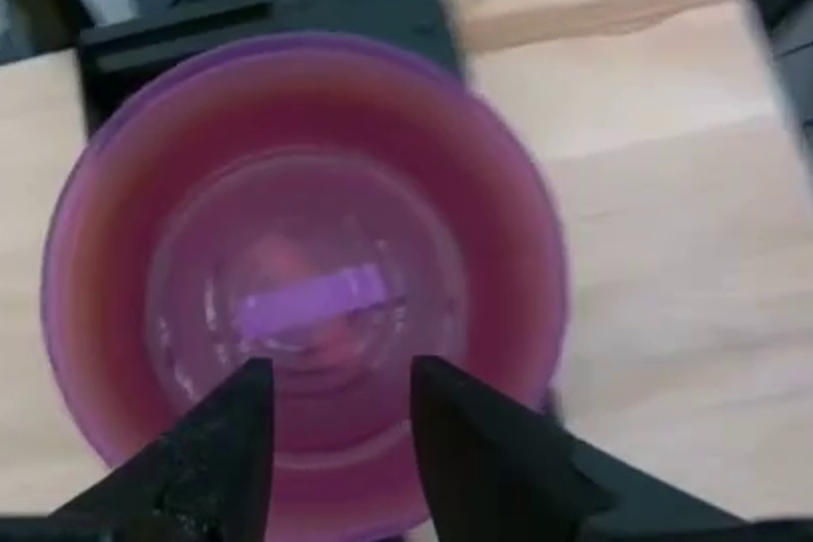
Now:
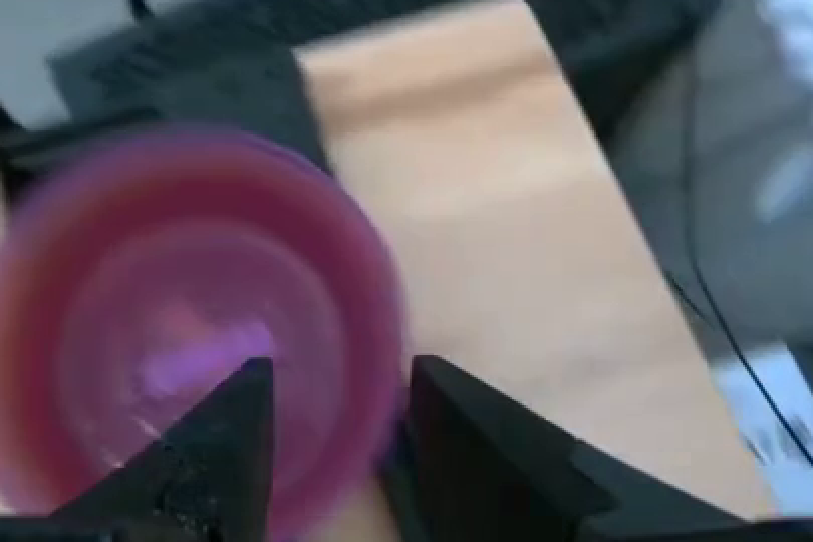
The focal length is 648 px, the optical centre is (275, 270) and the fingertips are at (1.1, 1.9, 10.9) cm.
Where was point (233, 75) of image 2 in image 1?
out of view
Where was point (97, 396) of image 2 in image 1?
[188, 336]
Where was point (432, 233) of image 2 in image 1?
[575, 171]
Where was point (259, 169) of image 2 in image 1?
[386, 86]
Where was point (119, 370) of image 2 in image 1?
[213, 308]
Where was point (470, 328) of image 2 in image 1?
[609, 284]
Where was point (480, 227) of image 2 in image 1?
[631, 171]
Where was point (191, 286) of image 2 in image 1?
[298, 218]
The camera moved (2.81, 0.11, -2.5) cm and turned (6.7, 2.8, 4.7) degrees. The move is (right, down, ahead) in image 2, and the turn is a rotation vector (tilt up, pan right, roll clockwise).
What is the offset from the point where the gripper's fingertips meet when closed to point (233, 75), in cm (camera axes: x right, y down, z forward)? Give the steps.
Match in image 1: out of view, so can't triangulate
Depth ≈ 26.1 cm
Right of the camera = (x − centre x) × depth / focal length = (233 − 275) × 26.1 / 648 = -1.7 cm
Down from the camera = (y − centre y) × depth / focal length = (75 − 270) × 26.1 / 648 = -7.9 cm
Offset = (right, down, depth) − fingertips = (-1.7, -7.9, 26.1) − (1.1, 1.9, 10.9) = (-2.8, -9.8, 15.2) cm
Between the fingers? no
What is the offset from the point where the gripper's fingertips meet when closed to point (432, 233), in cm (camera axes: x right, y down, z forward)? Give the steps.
Match in image 1: (575, 171)
Lens distortion: small
Corrected for the turn = (575, 171) rotated by (-6.7, -2.8, -4.7) degrees = (528, 227)
Parallax in x = 528 − 432 = 96 px
Pixels from centre = 528 − 275 = 253 px
Depth = (focal length × move right − pixels from centre × move ahead) / parallax = (648 × 2.81 − 253 × (-2.5)) / 96 = (1820.88 − (-632.5)) / 96 = 2453.38 / 96 = 25.6 cm
Right of the camera = (x − centre x) × depth / focal length = (432 − 275) × 25.6 / 648 = 6.2 cm
Down from the camera = (y − centre y) × depth / focal length = (233 − 270) × 25.6 / 648 = -1.5 cm
Offset = (right, down, depth) − fingertips = (6.2, -1.5, 25.6) − (1.1, 1.9, 10.9) = (5.1, -3.4, 14.7) cm
Between the fingers? no
